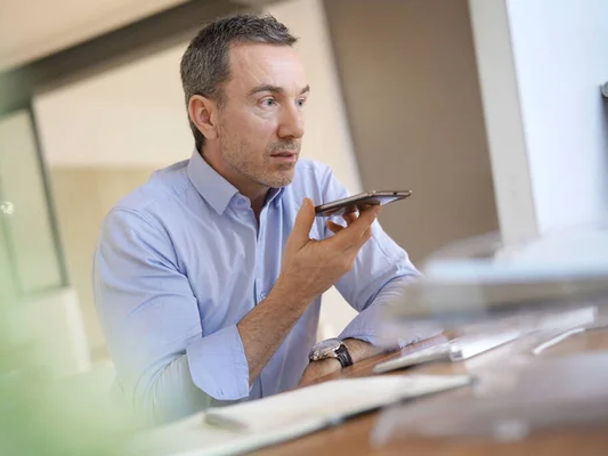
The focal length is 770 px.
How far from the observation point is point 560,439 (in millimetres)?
525

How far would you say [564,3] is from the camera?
2528mm

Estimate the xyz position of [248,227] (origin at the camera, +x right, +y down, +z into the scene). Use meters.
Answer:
(-0.11, 0.00, 1.56)

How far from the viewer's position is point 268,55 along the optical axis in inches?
65.3

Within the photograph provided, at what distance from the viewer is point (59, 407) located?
0.79 ft

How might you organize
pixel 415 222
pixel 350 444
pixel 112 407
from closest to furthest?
pixel 112 407 → pixel 350 444 → pixel 415 222

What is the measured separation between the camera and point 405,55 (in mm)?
2836

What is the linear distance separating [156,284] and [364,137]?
1.78 meters

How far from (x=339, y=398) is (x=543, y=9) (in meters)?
2.04

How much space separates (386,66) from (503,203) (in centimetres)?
71

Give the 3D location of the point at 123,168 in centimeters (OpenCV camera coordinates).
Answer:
(-174, -58, 745)

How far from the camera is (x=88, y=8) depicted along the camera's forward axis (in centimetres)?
480

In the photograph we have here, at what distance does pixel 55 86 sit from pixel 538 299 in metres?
5.46

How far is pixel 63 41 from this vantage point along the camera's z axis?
5.21 metres

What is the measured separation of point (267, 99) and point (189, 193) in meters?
0.28

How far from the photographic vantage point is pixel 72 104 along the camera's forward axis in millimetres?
6683

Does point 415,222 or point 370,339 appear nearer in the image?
point 370,339

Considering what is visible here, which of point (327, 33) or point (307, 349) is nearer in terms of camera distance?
point (307, 349)

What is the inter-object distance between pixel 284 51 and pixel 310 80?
1.48 m

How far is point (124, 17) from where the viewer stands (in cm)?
480

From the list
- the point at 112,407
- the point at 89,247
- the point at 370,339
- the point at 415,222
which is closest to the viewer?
the point at 112,407

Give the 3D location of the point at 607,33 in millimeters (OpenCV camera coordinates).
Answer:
(1017, -652, 2608)
